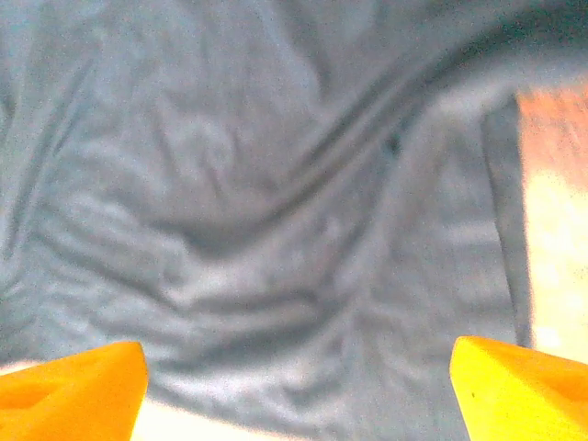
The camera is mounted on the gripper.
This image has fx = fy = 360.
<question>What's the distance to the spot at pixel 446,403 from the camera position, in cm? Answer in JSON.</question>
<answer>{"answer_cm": 18.5}</answer>
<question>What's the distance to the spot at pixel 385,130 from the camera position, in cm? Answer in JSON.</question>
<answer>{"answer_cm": 15.8}</answer>
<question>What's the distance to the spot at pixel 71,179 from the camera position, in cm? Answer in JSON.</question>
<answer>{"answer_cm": 23.2}</answer>
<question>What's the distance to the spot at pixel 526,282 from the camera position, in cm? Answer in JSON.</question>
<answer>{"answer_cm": 15.5}</answer>
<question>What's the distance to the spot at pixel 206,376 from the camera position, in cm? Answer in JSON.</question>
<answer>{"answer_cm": 24.1}</answer>
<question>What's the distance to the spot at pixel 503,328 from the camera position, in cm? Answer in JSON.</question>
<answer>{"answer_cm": 16.4}</answer>
